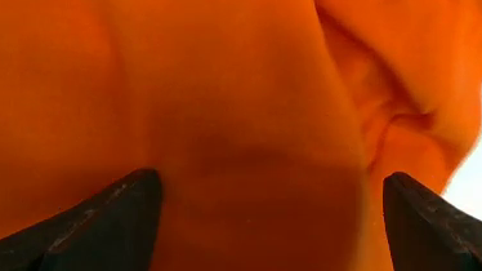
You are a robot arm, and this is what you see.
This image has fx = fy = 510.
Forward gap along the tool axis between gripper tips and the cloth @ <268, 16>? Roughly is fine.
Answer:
3 centimetres.
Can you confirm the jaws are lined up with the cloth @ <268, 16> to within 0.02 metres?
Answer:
No.
